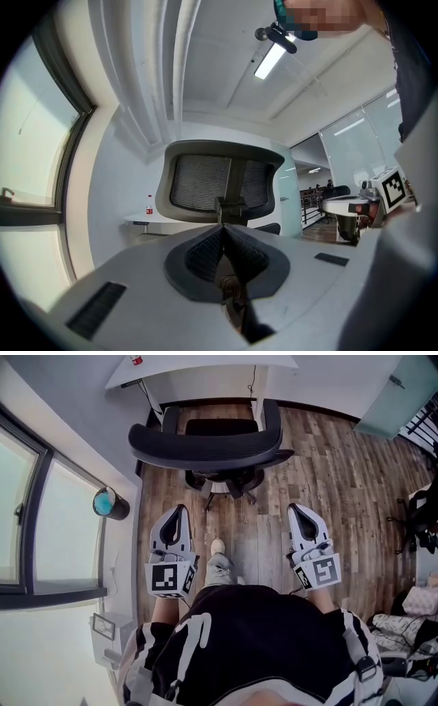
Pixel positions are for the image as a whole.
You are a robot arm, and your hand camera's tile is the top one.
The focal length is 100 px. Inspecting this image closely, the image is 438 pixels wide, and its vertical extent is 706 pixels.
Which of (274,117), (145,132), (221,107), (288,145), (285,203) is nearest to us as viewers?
(145,132)

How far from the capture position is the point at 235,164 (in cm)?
18.5

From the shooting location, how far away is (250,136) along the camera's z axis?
2.132 meters

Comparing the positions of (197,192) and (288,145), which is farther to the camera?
(288,145)

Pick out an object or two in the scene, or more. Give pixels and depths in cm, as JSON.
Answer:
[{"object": "small red-capped bottle", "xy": [149, 207], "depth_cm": 86.9}]

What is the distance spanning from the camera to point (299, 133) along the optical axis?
2230 mm

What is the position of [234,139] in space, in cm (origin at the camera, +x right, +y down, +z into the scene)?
(27.5, -70.3, 197.5)

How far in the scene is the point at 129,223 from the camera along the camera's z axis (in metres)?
0.853

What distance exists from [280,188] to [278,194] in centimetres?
16.9

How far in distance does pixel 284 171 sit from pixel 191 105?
2582 millimetres

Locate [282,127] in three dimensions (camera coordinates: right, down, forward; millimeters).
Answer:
(1857, -1397, 2688)

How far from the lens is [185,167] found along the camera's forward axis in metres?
0.207

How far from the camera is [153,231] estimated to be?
1.048 metres

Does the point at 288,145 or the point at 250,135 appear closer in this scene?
the point at 250,135

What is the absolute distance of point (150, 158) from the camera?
141.3cm

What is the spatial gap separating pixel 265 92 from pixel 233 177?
9.446 ft

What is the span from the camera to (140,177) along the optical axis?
3.985ft

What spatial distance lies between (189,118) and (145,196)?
5.482 ft
